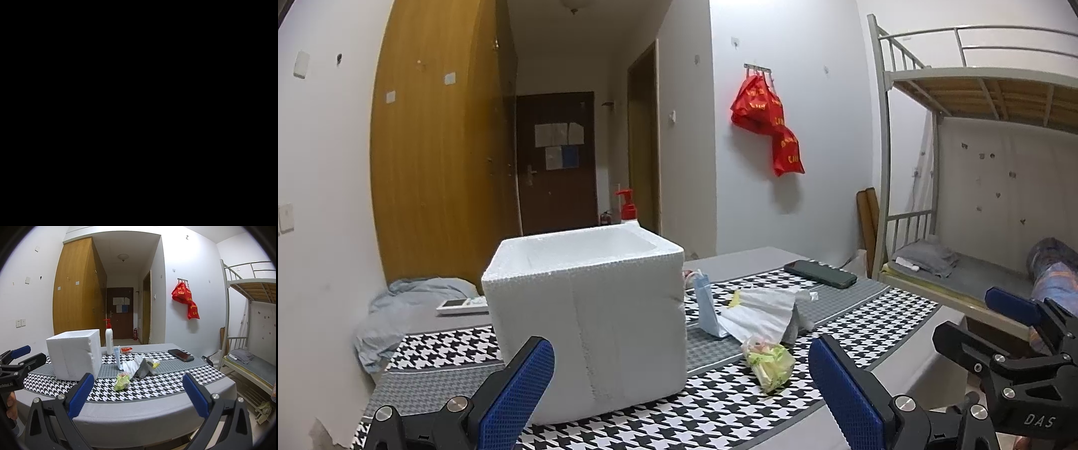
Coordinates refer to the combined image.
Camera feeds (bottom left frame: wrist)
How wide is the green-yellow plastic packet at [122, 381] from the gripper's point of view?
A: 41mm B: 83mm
A
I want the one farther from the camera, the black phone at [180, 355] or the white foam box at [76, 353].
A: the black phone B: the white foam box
A
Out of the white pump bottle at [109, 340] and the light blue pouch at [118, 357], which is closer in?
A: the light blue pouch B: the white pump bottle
A
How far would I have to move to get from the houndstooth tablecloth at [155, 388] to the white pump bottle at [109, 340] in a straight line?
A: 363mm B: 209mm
A
